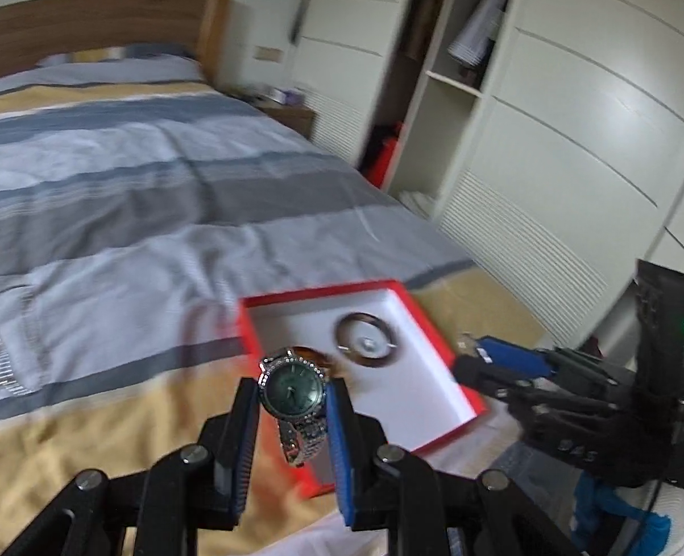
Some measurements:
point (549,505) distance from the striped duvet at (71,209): 74.8 cm.
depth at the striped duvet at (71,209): 40.6 cm.
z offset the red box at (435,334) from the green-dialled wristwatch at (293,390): 27.7 cm.
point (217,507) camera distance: 6.1 cm.
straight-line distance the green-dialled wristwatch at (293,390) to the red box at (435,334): 30.5 cm.
